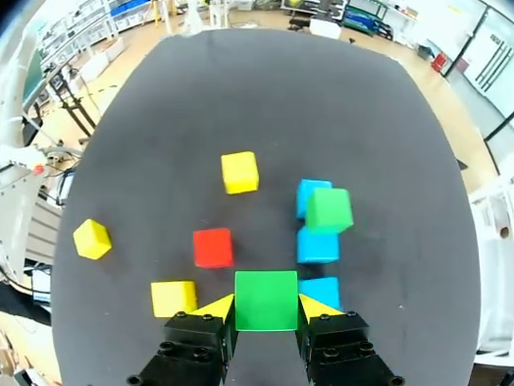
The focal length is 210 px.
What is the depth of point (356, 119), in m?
0.26
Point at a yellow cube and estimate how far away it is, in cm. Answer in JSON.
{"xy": [240, 174], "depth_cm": 18.8}
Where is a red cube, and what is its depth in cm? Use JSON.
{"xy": [212, 243], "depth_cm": 16.5}
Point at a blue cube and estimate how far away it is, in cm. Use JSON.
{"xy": [301, 190], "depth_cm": 19.3}
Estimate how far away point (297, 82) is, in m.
0.28
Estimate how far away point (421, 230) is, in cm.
21.7
